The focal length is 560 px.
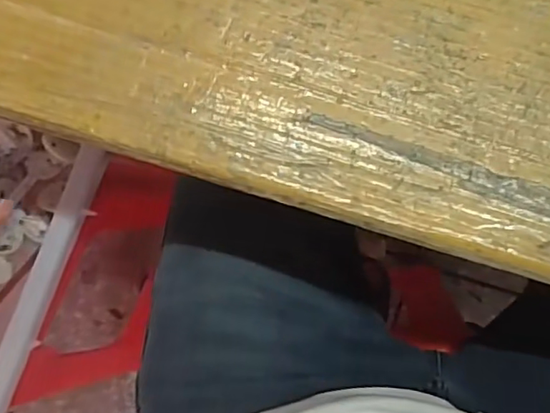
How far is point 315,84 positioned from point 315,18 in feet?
0.100

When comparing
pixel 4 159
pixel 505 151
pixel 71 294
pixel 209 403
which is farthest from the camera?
pixel 71 294

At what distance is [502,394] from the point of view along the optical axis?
44.5 cm

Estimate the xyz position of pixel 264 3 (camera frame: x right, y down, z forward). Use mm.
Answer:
(-4, -94, 257)

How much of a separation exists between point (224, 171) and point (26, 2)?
0.120 metres

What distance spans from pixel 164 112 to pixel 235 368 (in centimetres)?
22.2

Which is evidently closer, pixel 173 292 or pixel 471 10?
pixel 471 10

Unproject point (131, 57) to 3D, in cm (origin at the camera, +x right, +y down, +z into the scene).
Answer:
(-6.4, -6.8, 26.2)

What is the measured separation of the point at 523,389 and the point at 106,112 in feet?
1.248

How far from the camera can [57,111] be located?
26.5 centimetres

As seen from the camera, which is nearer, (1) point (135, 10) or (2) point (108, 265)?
(1) point (135, 10)

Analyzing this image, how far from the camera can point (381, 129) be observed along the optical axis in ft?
0.820

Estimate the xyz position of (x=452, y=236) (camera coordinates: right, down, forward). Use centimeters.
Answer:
(7.9, 1.3, 24.2)

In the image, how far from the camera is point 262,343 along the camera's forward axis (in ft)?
1.355

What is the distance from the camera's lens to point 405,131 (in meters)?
0.249

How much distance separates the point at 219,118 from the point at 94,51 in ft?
0.212

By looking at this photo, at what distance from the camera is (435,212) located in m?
0.246

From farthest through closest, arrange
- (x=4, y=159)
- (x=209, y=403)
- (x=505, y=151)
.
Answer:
(x=4, y=159), (x=209, y=403), (x=505, y=151)

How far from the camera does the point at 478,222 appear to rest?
0.244m

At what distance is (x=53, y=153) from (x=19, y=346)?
17.6 cm

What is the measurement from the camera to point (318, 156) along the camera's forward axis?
25.1 centimetres

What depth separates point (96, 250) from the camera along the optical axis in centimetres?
103.0

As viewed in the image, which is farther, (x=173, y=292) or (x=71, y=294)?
(x=71, y=294)
